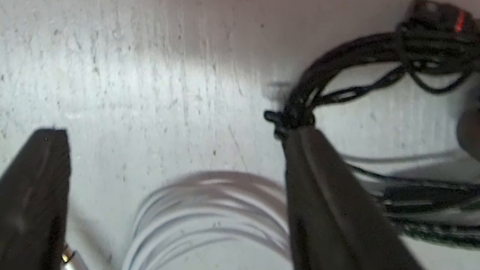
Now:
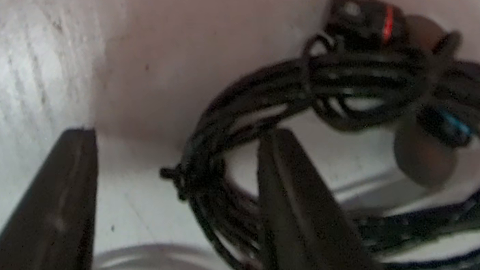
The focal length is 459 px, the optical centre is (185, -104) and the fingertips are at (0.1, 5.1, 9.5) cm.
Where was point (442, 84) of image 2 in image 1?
out of view
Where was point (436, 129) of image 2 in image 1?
out of view
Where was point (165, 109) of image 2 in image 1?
[274, 61]
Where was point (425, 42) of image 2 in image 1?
out of view
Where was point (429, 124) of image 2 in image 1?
out of view
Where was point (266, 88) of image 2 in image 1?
[363, 51]
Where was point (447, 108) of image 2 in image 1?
out of view
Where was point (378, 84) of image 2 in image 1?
[450, 53]
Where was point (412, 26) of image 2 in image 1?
out of view
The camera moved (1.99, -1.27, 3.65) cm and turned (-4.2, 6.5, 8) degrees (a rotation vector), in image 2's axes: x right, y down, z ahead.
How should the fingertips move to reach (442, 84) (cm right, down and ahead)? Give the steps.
Match in image 1: out of view, so can't triangulate
Depth by eye ≈ 8.9 cm
Right of the camera ≈ 5.0 cm
Down from the camera ≈ 3.4 cm
Offset = (right, down, depth) - fingertips = (5.0, 3.4, 8.9) - (0.1, 5.1, 9.5) = (4.9, -1.7, -0.6) cm
Between the fingers? maybe
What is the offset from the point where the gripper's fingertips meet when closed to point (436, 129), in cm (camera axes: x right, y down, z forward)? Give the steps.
Match in image 1: out of view, so can't triangulate
Depth by eye ≈ 9.7 cm
Right of the camera ≈ 5.3 cm
Down from the camera ≈ 4.6 cm
Offset = (right, down, depth) - fingertips = (5.3, 4.6, 9.7) - (0.1, 5.1, 9.5) = (5.2, -0.5, 0.2) cm
Between the fingers? no
